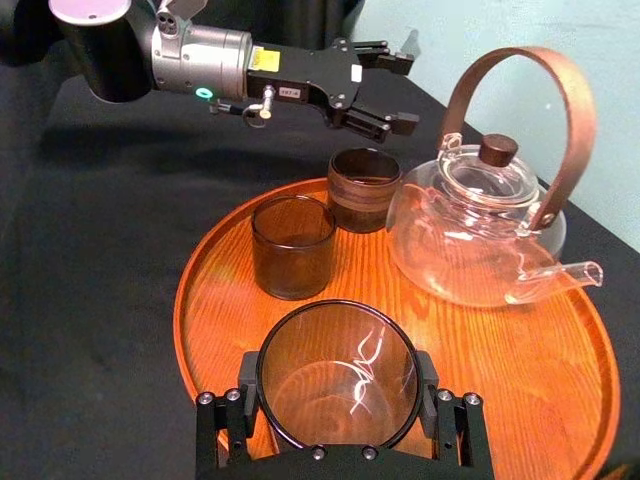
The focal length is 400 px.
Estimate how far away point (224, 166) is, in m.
0.47
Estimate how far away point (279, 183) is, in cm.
45.0
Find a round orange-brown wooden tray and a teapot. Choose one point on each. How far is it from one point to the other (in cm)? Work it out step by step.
Round orange-brown wooden tray: at (538, 360), depth: about 28.8 cm
Teapot: at (476, 230), depth: about 29.0 cm
Gap in the image plane: about 10.6 cm
Depth gap = 29.0 - 28.8 = 0.2 cm
Straight-line distance = sqrt(gap in the image plane^2 + depth gap^2) = sqrt(10.6^2 + 0.2^2) = 10.6 cm
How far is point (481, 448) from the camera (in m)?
0.14
